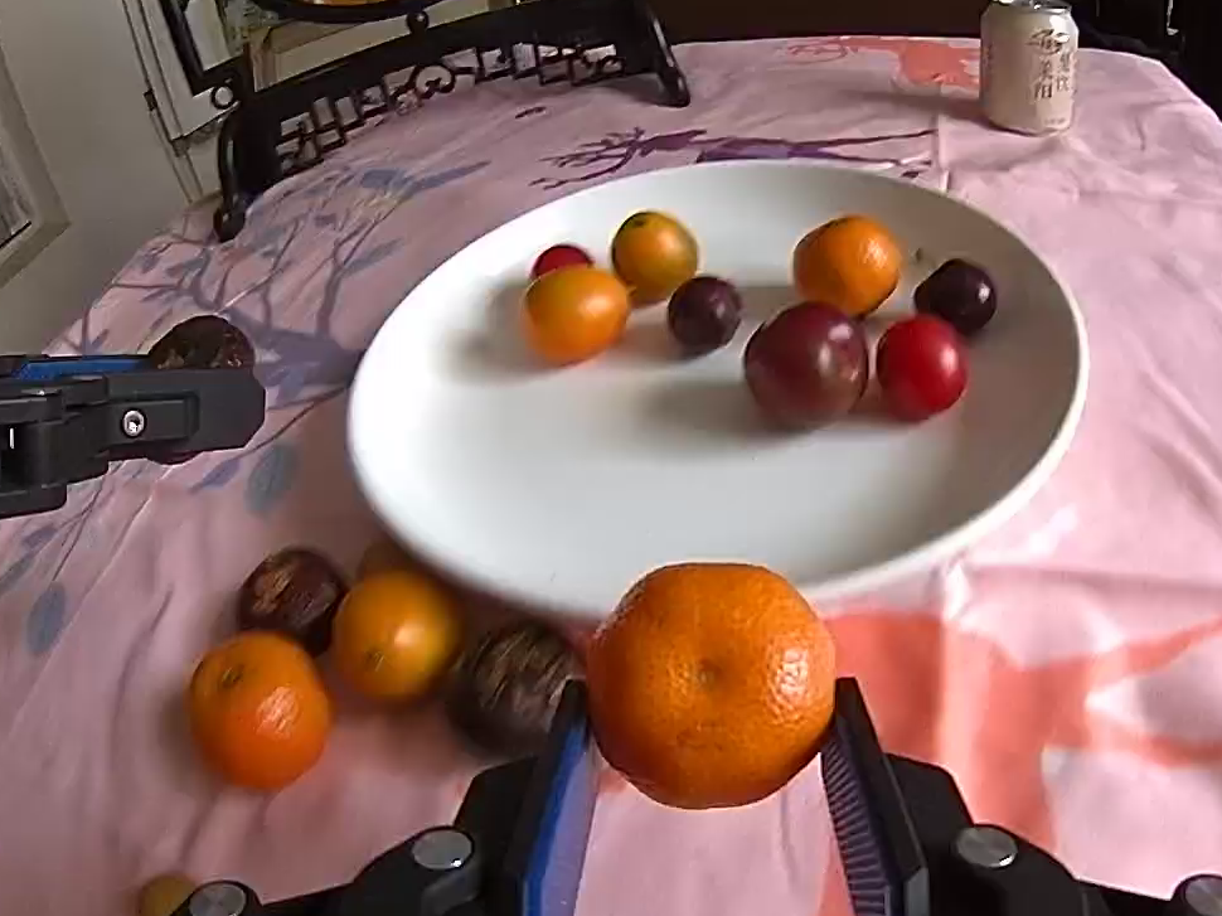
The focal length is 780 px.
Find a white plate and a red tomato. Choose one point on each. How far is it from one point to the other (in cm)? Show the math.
White plate: at (534, 483), depth: about 24.8 cm
Red tomato: at (919, 363), depth: about 23.1 cm
Offset across the image: about 12.7 cm
Depth offset = 24.8 - 23.1 = 1.7 cm
Total distance = sqrt(offset across the image^2 + depth offset^2) = sqrt(12.7^2 + 1.7^2) = 12.8 cm
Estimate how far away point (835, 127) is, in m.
0.445
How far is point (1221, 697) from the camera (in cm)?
16.8
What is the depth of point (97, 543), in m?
0.265
